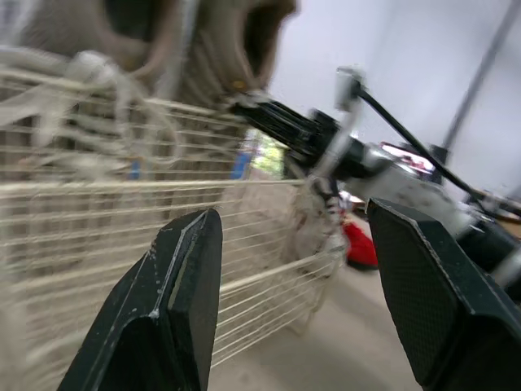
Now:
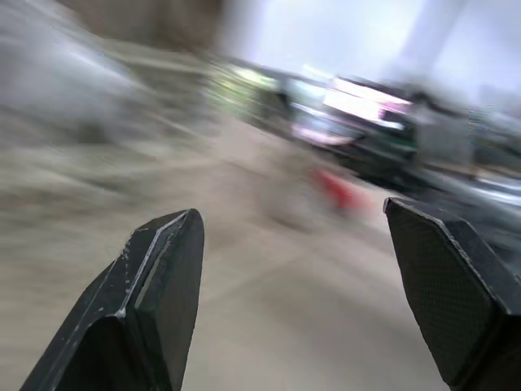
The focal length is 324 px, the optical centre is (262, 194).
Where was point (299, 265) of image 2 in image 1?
[324, 315]
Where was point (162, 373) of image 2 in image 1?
on the gripper
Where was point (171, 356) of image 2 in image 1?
on the gripper
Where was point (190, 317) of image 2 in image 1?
on the gripper
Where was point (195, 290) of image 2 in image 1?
on the gripper
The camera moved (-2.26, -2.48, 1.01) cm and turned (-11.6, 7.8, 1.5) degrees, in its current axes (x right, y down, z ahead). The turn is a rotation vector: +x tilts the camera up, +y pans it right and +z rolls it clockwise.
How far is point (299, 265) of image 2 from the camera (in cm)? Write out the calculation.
Match in image 1: (324, 315)
Lens distortion: small
Without the rotation = (324, 315) rotated by (11.6, -7.8, -1.5) degrees = (279, 242)
Parallax in y = 242 - 265 = -23 px
Pixels from centre = 242 - 194 = 48 px
Depth = (focal length × move down - pixels from centre × move ahead) / parallax = (324 × (-2.48) - 48 × 1.01) / (-23) = (-803.52 - 48.48) / (-23) = -852 / (-23) = 37.0 cm
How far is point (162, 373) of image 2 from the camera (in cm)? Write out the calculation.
Match in image 1: it moves with the camera, so can't triangulate
Depth by eye ≈ 6.2 cm
